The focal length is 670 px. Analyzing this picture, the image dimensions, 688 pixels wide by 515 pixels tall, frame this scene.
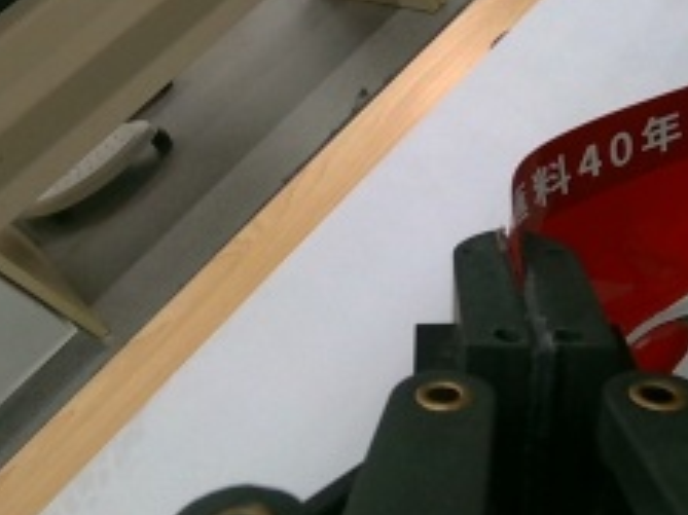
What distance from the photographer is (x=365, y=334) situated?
15.03 inches

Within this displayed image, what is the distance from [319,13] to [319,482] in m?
1.89

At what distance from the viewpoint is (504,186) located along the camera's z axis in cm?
39.9

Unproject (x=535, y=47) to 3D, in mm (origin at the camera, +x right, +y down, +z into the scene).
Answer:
(138, -151, 466)

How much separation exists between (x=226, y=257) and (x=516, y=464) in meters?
0.45

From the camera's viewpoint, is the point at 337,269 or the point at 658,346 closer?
the point at 658,346

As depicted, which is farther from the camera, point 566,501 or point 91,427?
point 91,427

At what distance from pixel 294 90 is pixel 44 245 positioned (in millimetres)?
785

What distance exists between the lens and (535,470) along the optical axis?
8.1 centimetres

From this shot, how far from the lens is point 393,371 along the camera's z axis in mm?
357

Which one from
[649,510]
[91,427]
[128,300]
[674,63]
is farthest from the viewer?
[128,300]

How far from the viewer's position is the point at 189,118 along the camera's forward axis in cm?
198.2

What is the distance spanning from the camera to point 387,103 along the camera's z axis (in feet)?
1.78

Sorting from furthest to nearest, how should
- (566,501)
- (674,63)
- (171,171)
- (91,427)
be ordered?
(171,171)
(91,427)
(674,63)
(566,501)

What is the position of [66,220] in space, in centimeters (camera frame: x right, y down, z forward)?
(-74.7, -10.2, 194.6)

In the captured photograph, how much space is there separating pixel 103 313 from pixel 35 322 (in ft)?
0.57

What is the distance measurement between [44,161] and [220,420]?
1126 millimetres

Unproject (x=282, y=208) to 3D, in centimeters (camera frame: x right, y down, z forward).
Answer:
(-4.5, -3.8, 52.4)

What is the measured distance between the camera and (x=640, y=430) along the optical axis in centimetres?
6.2

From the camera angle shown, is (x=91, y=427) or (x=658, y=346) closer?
(x=658, y=346)

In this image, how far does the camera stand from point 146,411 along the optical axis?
0.43m

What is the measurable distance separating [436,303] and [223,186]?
1.38m

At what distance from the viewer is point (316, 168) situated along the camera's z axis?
536mm
